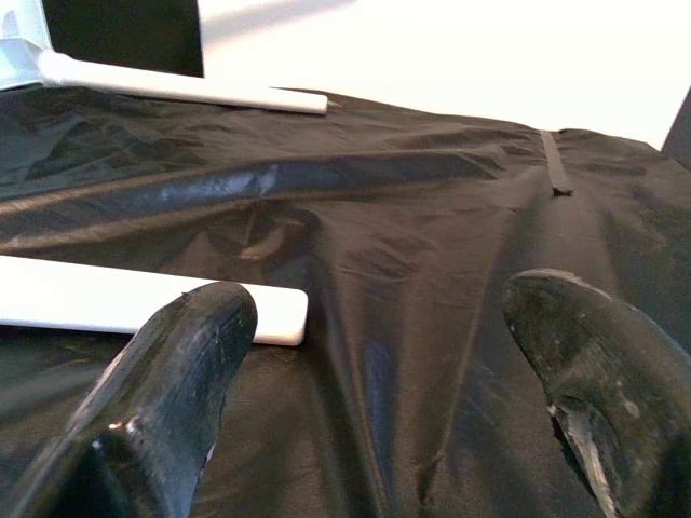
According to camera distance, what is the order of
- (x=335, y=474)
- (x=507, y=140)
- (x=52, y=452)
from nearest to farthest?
(x=52, y=452) → (x=335, y=474) → (x=507, y=140)

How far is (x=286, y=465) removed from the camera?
0.168 m

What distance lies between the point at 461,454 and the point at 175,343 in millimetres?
143

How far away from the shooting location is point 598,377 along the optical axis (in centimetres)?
6.8

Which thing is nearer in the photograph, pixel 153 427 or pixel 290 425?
pixel 153 427

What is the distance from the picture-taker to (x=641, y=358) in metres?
0.062

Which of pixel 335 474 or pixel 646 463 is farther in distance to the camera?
pixel 335 474

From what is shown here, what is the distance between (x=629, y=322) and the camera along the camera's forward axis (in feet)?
0.223

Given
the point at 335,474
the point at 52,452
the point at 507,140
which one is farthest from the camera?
the point at 507,140

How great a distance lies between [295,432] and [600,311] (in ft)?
0.466

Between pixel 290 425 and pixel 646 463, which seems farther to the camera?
pixel 290 425

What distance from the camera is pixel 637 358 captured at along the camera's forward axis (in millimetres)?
63

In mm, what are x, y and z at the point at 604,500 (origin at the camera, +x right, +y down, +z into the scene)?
(40, 39, 68)

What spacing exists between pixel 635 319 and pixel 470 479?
12.2 cm

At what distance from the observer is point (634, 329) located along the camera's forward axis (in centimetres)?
6.6

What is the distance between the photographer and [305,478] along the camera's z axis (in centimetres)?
16.5

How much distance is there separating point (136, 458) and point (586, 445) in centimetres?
6.9

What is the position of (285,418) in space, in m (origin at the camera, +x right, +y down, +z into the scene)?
(-0.025, 0.071, 0.187)

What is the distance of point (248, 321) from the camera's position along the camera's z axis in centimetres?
9.2

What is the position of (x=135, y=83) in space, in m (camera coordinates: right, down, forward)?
(-0.235, -0.190, 0.491)

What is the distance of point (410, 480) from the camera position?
164mm

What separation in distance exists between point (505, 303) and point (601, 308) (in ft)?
0.094

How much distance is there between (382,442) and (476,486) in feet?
0.125
